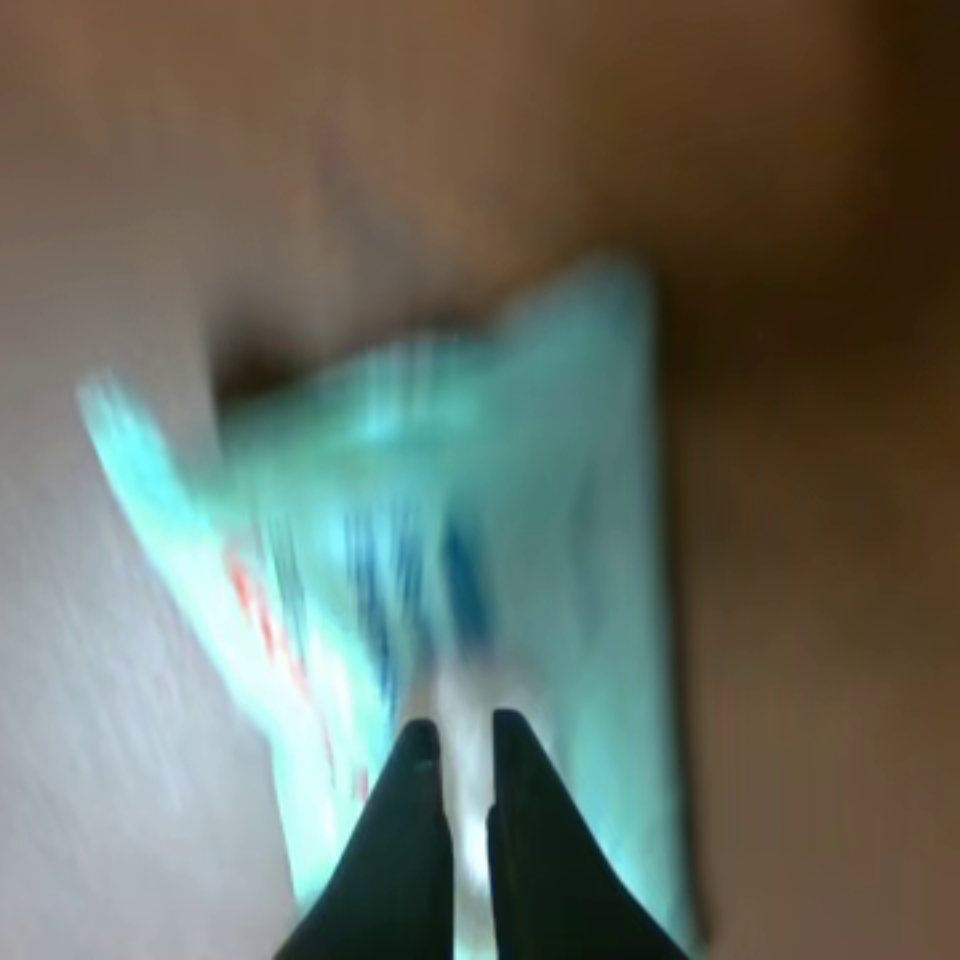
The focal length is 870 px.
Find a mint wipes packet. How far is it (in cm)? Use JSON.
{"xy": [414, 521], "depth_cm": 15.1}
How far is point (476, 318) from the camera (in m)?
0.14
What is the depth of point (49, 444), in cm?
15.2
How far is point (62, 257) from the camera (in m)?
0.15
